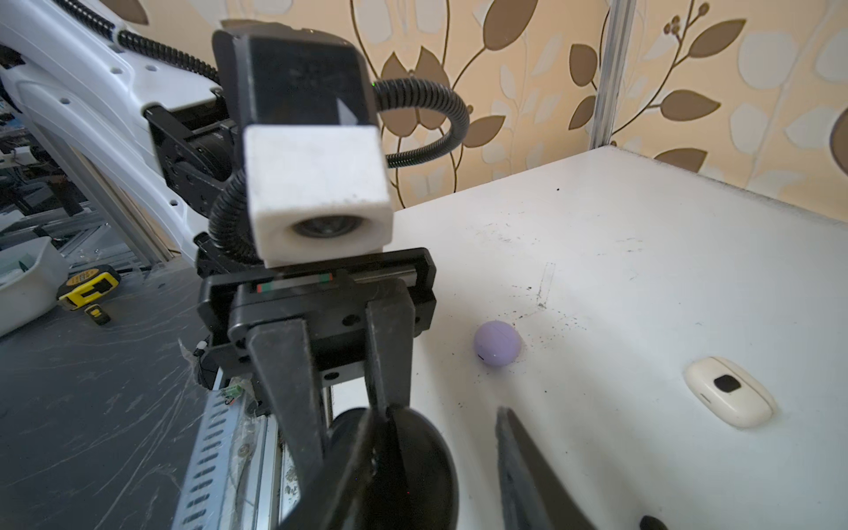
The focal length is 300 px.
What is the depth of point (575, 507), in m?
0.060
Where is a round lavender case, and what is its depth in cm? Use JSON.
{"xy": [496, 337], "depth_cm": 32.1}
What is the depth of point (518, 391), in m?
0.294
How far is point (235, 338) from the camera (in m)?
0.114
